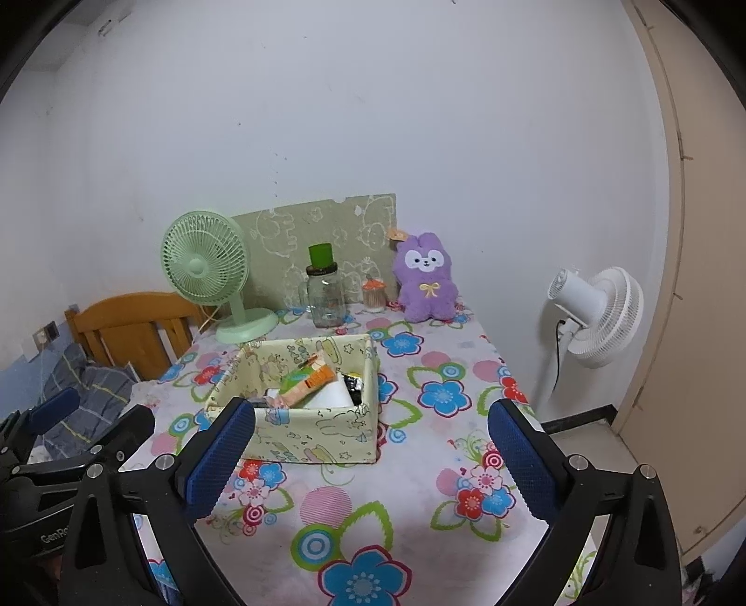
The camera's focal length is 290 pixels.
Prompt: teleop here, will the purple plush bunny fit between the pads at 7 in open?
Response: yes

Prompt: From this vantage point, how far off is the green patterned board located at (x=280, y=234)? [inches]
Response: 28.0

Prompt: How far off is the white floor fan located at (x=602, y=308) from whoever took this picture? [inches]
Response: 22.0

